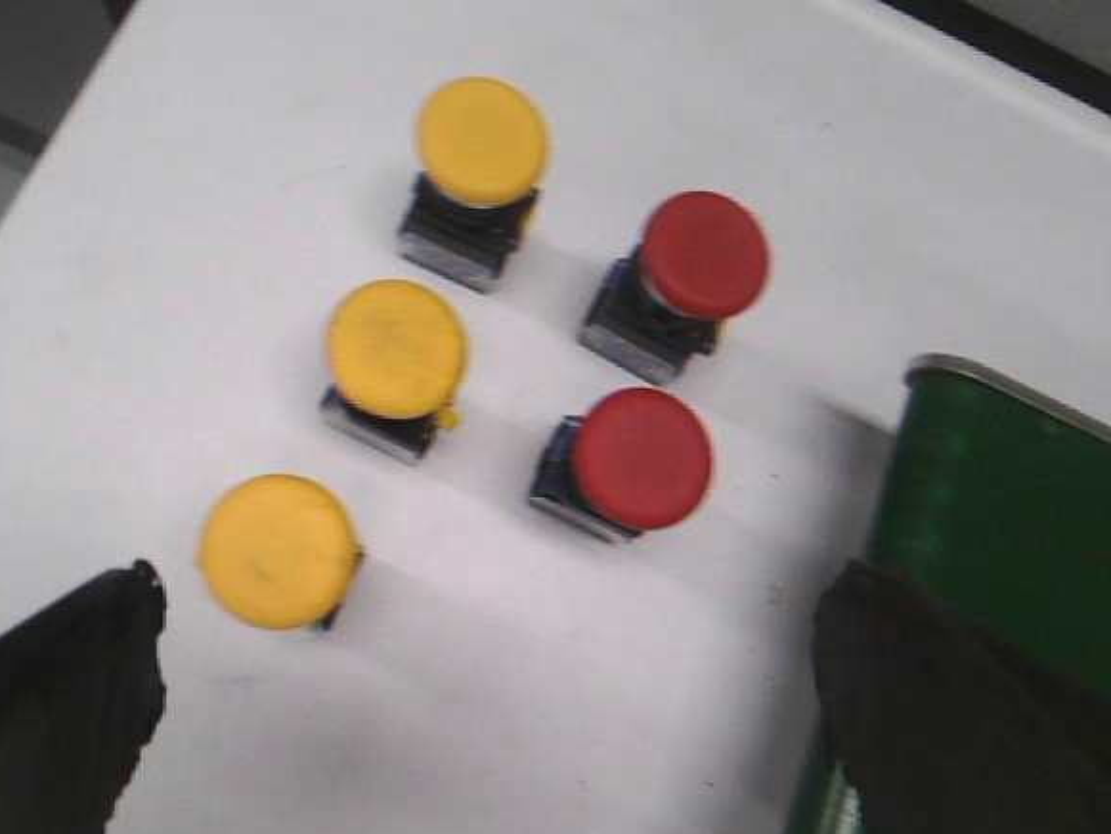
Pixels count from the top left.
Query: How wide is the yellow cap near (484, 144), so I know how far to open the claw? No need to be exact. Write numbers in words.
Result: four centimetres
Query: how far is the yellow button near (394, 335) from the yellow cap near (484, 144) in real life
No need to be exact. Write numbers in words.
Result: six centimetres
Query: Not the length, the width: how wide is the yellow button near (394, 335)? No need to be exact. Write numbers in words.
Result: four centimetres
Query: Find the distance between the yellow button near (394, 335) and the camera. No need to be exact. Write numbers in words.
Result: twenty-five centimetres
